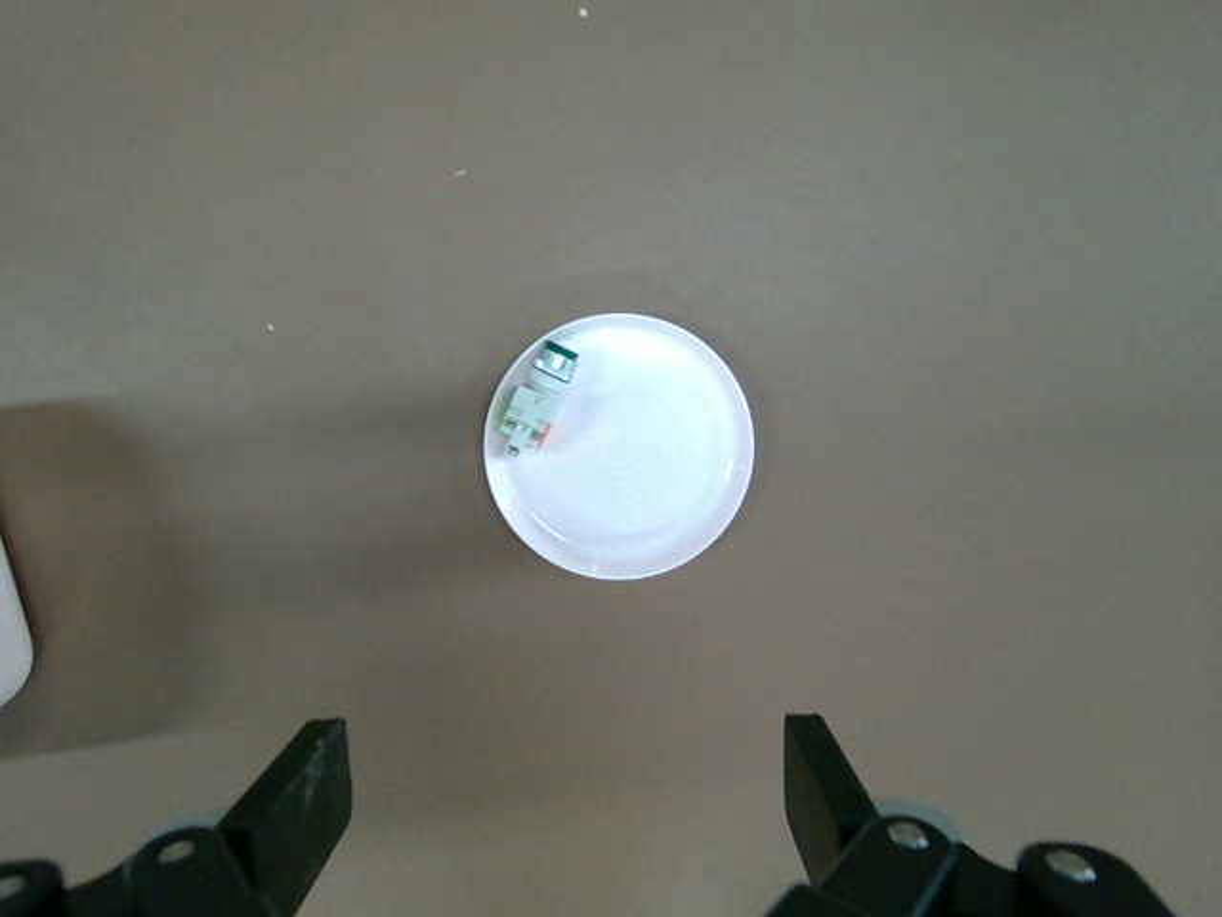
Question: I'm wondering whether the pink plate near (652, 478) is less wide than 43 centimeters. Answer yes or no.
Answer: yes

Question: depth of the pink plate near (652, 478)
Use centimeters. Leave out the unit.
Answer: 52.7

